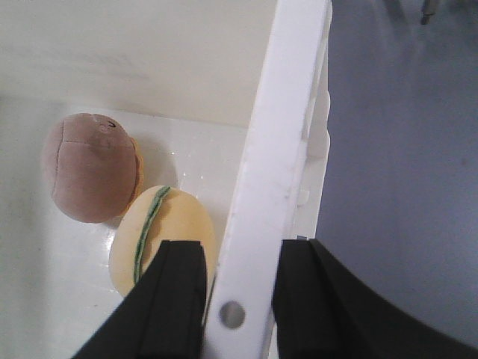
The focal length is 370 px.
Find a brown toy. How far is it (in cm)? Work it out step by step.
Pixel: (92, 161)
Edge pixels: (74, 114), (111, 217)
Apparent size = √((111 − 74)² + (217 − 114)²) = 109 px
True size ≈ 9.2 cm
Depth = focal length × true size ÷ apparent size = 370 × 9.2 ÷ 109 = 31.2 cm
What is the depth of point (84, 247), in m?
0.359
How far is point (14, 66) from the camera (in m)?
0.340
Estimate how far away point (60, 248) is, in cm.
36.4
